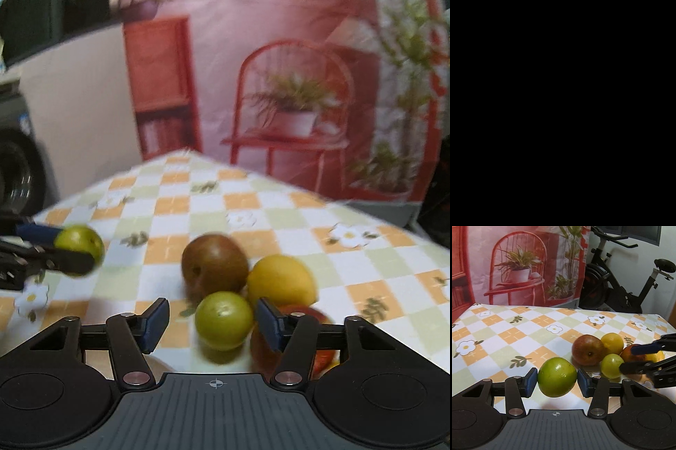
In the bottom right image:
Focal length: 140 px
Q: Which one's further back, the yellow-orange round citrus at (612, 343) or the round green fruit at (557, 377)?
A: The yellow-orange round citrus lies farther out.
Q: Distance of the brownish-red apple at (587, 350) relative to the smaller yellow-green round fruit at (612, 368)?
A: Estimated: 5.7 centimeters.
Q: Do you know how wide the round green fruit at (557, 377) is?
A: About 4.4 centimeters across.
